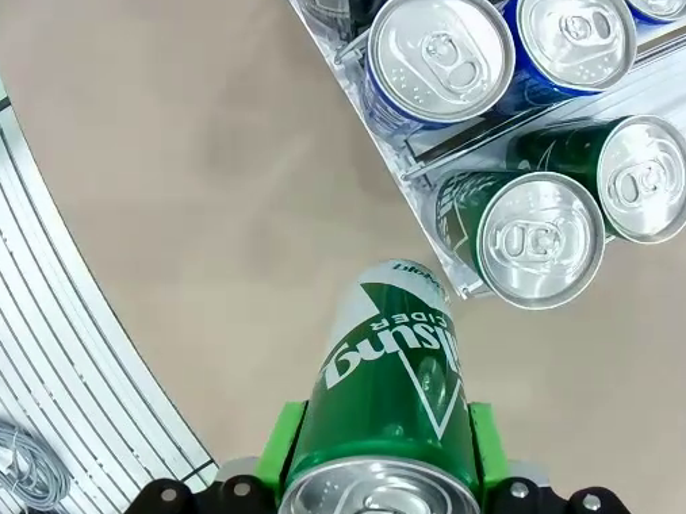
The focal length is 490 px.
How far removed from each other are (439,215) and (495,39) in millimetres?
136

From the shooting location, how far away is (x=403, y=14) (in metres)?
0.154

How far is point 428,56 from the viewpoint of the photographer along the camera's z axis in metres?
0.157

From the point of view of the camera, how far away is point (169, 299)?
0.326 meters

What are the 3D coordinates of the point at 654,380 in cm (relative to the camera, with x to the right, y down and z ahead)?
(25.1, 9.7, 32.8)

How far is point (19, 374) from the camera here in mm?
490

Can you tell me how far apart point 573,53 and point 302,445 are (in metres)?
0.158

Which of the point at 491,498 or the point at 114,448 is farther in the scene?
the point at 114,448

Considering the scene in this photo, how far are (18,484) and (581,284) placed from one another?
69.5cm

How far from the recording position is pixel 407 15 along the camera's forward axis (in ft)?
0.506

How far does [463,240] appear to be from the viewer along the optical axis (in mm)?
200

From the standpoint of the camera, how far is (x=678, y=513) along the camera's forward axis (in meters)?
0.358

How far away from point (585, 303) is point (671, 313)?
83mm

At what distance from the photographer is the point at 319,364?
1.090 ft

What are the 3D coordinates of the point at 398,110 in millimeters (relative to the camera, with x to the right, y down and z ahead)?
(19, -53, 168)

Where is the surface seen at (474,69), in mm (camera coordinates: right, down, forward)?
(44, -66, 156)

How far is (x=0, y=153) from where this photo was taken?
1.435 feet

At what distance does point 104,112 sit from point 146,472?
1.363ft

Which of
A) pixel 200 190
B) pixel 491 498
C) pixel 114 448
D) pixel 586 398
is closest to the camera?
pixel 491 498

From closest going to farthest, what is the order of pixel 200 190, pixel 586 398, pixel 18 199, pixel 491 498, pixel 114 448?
pixel 491 498
pixel 200 190
pixel 586 398
pixel 18 199
pixel 114 448

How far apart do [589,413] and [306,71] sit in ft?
1.070

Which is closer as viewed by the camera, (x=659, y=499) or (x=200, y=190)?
(x=200, y=190)

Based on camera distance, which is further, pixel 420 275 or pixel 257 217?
pixel 257 217
